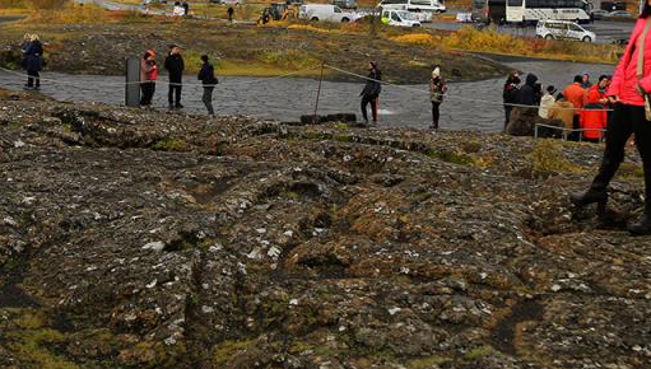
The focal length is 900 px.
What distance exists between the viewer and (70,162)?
9.81 metres

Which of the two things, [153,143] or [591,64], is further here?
[591,64]

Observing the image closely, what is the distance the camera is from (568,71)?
47.7m

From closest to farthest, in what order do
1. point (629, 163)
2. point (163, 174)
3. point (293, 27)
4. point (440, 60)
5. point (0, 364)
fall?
point (0, 364), point (163, 174), point (629, 163), point (440, 60), point (293, 27)

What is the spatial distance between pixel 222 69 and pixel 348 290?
1300 inches

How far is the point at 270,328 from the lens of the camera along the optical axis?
605cm

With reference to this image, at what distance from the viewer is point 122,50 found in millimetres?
37435

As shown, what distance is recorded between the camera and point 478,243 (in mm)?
7440

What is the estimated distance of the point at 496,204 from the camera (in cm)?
860

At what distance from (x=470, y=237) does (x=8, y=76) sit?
1058 inches

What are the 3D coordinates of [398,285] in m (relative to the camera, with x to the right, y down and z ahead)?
(0.51, 0.73, 6.55)

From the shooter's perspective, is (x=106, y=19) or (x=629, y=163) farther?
(x=106, y=19)

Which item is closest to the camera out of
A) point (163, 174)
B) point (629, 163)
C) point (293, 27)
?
point (163, 174)

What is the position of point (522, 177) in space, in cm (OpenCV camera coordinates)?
(218, -8, 1029)

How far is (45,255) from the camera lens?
7.11m

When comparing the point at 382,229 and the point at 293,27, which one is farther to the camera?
the point at 293,27

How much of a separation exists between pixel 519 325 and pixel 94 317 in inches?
114

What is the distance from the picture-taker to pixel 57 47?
3695 centimetres

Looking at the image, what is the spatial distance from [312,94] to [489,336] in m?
27.1

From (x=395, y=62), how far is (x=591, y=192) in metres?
36.3

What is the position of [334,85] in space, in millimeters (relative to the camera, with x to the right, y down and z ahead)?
(319, -4180, 38141)

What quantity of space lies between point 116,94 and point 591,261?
74.0 ft

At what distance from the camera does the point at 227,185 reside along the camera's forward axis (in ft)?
30.4
